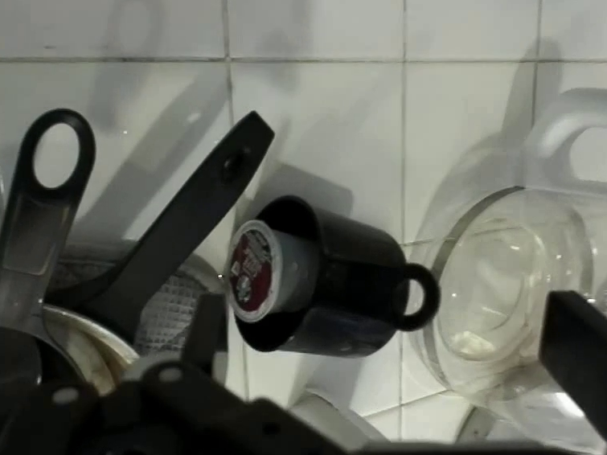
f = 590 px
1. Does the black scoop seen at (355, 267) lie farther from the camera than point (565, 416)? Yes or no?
No
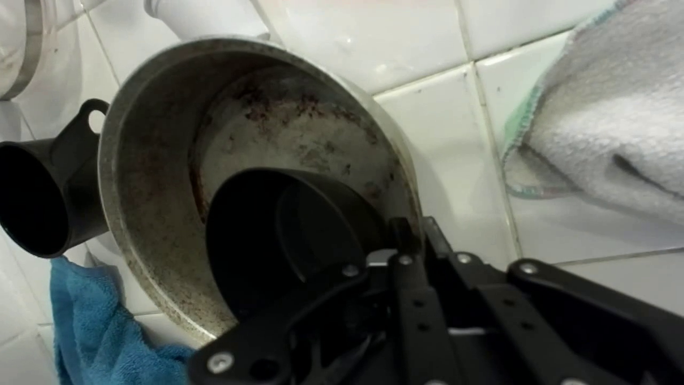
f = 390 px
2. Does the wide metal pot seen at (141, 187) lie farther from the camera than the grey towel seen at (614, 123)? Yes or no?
Yes
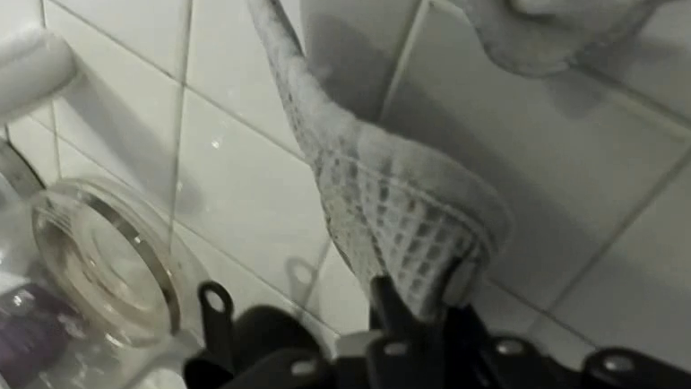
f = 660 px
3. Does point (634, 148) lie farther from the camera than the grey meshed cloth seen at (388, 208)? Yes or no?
Yes
